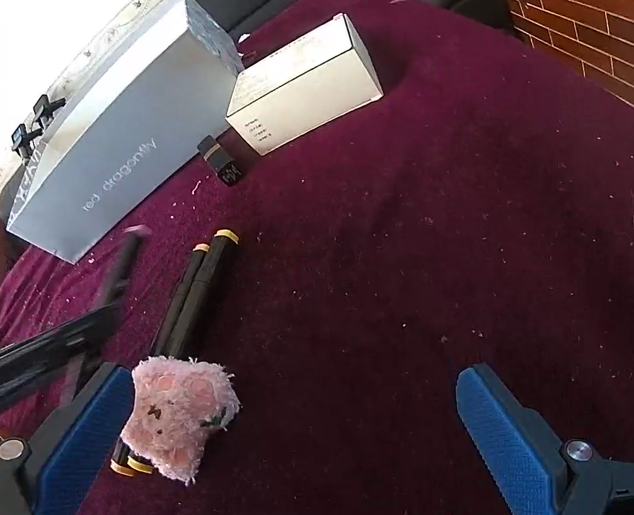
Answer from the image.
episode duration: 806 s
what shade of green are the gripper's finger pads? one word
Blue
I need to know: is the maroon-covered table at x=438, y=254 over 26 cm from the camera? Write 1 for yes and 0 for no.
0
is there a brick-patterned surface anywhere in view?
Yes, top right corner.
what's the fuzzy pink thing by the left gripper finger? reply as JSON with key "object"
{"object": "plush toy"}
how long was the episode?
806 s
